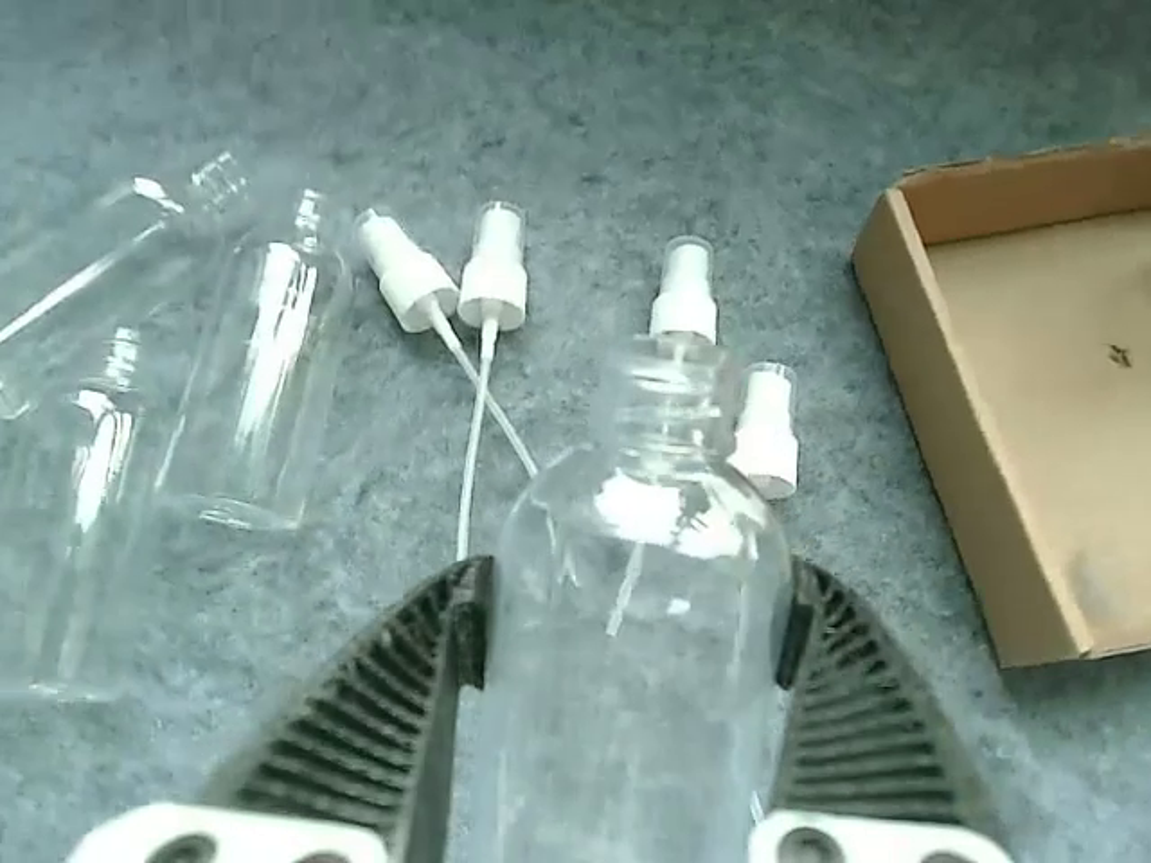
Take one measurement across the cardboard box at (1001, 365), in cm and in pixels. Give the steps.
Physical size ≈ 16.2 cm
Edges: (1001, 159), (1001, 667)
Apparent size = 667 - 159 = 508 px
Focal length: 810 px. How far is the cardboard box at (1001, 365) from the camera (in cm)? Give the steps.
Depth = focal length · physical size / apparent size = 810 · 16.2 / 508 = 25.8 cm
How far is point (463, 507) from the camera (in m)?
0.262
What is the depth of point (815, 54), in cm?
32.9
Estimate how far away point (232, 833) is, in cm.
7.0
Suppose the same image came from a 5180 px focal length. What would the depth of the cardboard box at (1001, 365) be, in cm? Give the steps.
Depth = focal length · physical size / apparent size = 5180 · 16.2 / 508 = 165.2 cm
